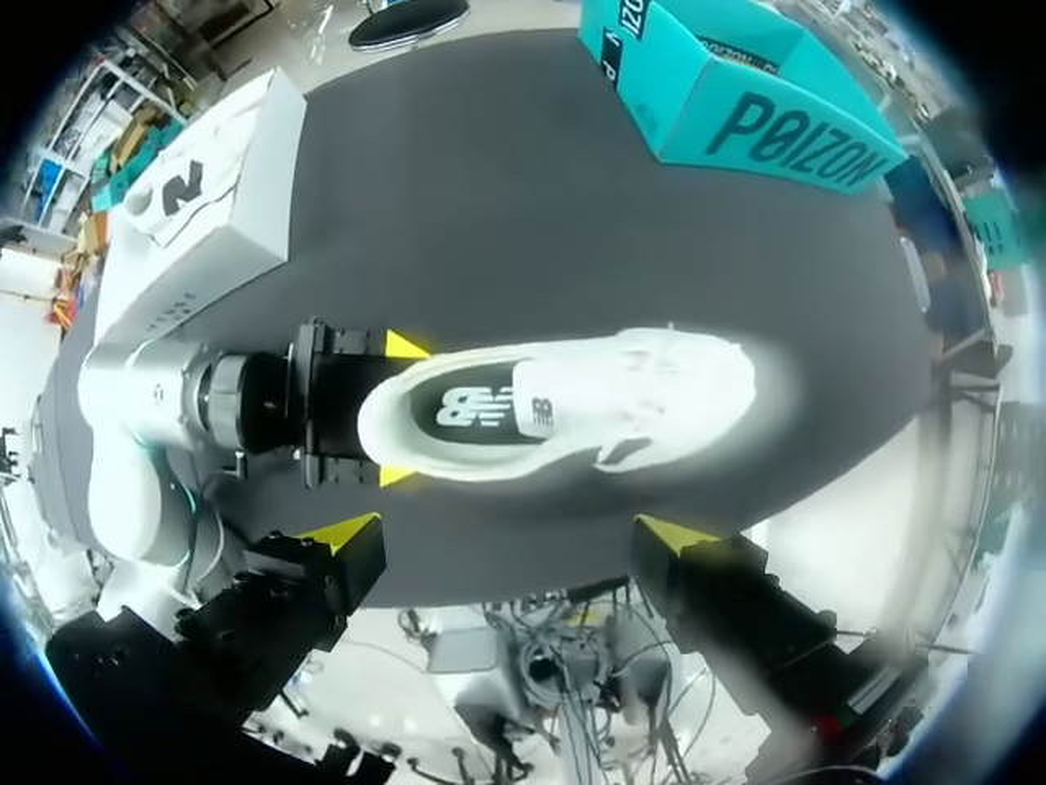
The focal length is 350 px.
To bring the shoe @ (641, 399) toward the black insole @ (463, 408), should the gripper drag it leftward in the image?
Yes.
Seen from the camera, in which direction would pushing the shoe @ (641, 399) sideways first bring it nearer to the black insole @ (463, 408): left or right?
Left.
